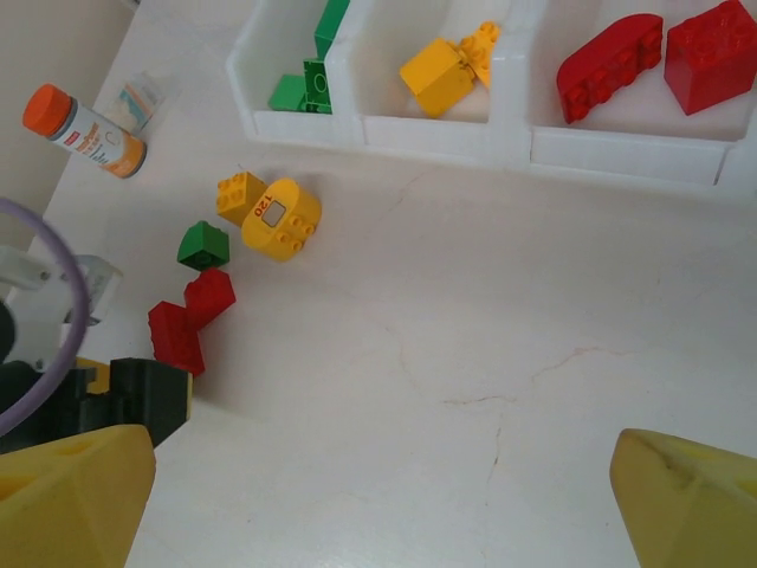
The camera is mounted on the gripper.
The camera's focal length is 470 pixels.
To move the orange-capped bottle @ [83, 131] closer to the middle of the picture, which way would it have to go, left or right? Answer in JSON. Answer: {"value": "right"}
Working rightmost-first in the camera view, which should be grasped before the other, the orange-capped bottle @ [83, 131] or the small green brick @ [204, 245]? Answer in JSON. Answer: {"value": "the small green brick"}
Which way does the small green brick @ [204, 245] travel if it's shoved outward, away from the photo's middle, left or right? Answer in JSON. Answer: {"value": "left"}
